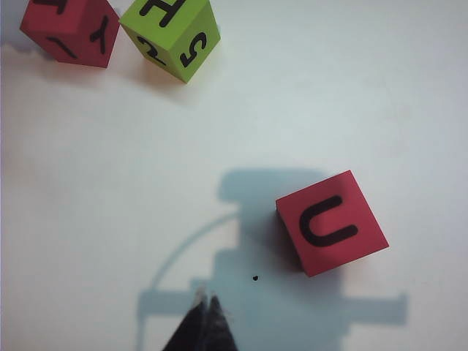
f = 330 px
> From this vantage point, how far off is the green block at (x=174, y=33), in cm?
24.3 centimetres
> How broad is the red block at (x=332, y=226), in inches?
1.9 inches
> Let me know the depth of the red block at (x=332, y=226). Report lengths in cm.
19.8 centimetres
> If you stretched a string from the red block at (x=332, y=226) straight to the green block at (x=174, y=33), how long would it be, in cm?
17.4 centimetres
